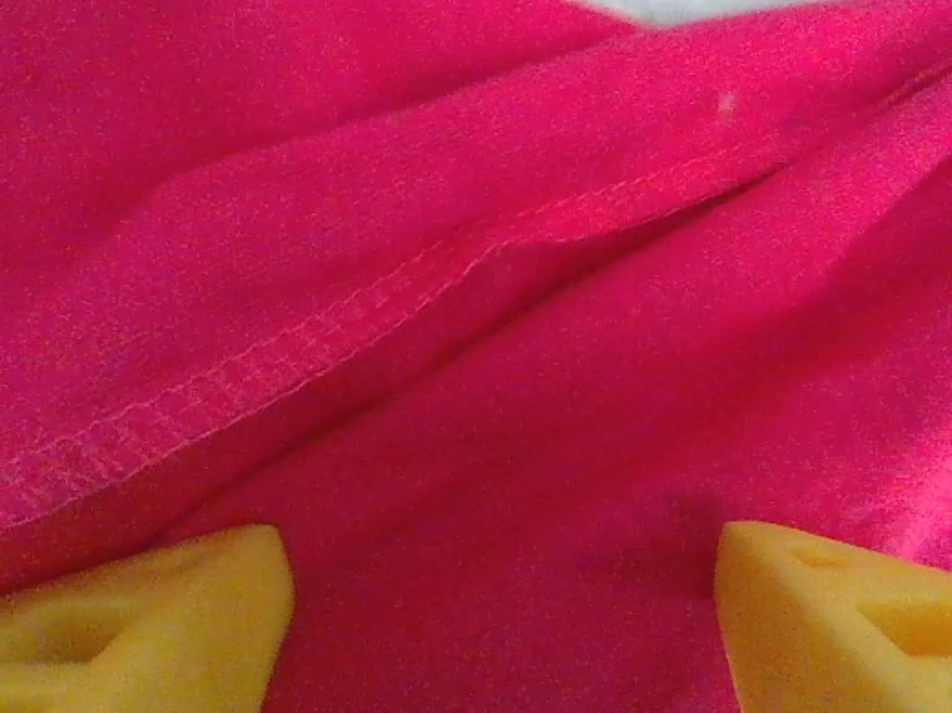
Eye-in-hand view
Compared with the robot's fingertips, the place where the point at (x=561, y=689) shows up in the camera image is lower.
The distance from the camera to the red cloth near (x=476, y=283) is 3.6 inches.
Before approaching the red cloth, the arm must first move 0.1 inches left and 1.3 inches up.
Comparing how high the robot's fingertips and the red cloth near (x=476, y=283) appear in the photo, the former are lower.
